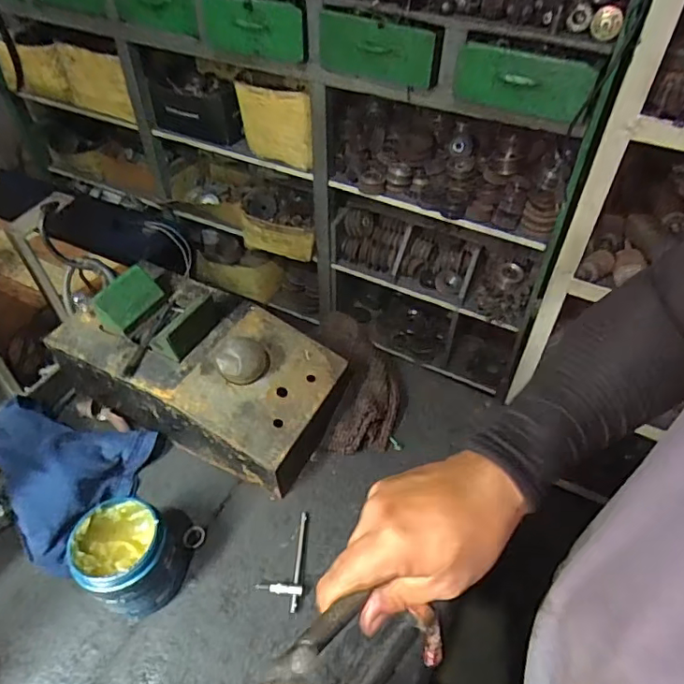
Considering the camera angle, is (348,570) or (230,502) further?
(230,502)

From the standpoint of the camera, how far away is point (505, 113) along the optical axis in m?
1.050

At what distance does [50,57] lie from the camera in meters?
1.653

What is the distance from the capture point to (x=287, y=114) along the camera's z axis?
4.522 ft

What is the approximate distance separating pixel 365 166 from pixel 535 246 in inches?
19.47

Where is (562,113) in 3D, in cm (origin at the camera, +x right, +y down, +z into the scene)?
(41.5, -42.8, 99.9)

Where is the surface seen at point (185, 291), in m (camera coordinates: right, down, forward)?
(-0.214, -0.069, 0.736)

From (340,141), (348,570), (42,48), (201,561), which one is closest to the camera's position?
(348,570)

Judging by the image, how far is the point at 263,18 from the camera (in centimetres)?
118.7

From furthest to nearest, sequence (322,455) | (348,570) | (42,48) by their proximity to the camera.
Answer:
1. (42,48)
2. (322,455)
3. (348,570)

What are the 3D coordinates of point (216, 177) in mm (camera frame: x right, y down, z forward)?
(-440, -577, 1887)

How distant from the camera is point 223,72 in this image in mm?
1556

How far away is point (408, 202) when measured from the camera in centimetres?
135.0

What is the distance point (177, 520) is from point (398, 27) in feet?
3.266

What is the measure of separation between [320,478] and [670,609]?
434 mm

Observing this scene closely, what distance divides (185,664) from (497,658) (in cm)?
83.8

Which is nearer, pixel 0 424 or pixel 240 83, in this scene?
pixel 0 424

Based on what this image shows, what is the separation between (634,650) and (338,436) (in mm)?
433

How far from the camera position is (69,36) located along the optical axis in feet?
5.257

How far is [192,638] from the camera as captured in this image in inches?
21.73

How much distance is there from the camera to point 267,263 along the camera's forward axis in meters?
1.806

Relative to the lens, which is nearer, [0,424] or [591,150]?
[0,424]

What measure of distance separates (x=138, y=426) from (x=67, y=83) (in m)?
1.459
